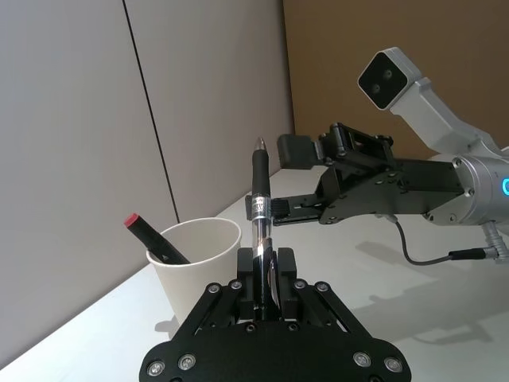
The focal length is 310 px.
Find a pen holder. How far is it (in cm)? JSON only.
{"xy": [207, 240], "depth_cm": 33.5}
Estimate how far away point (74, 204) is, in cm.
38.5
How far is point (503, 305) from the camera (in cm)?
31.6
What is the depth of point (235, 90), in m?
0.64
